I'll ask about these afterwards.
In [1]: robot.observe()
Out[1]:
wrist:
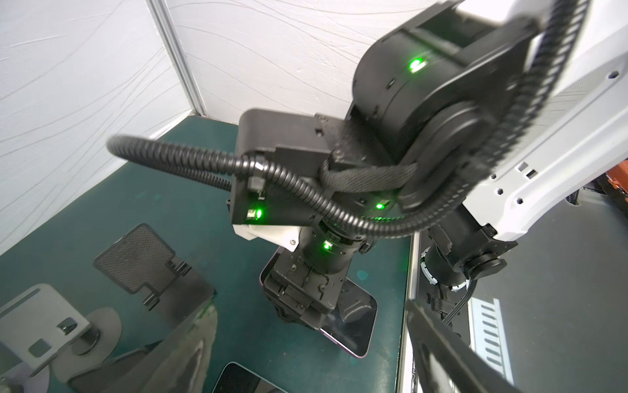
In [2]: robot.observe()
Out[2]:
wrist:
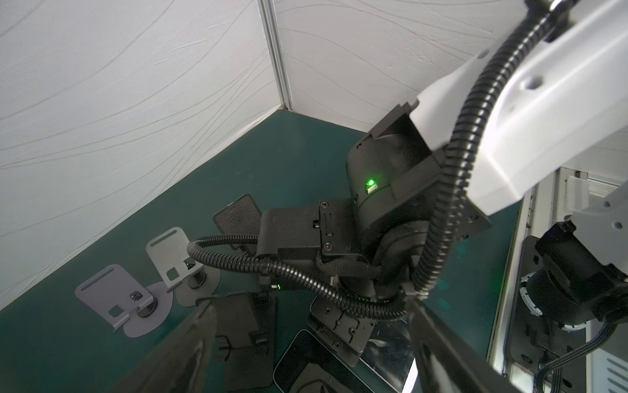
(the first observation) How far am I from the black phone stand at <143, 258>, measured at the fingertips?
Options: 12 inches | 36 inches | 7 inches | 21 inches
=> 12 inches
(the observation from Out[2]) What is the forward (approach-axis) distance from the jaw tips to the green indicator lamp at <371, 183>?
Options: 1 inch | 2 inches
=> 2 inches
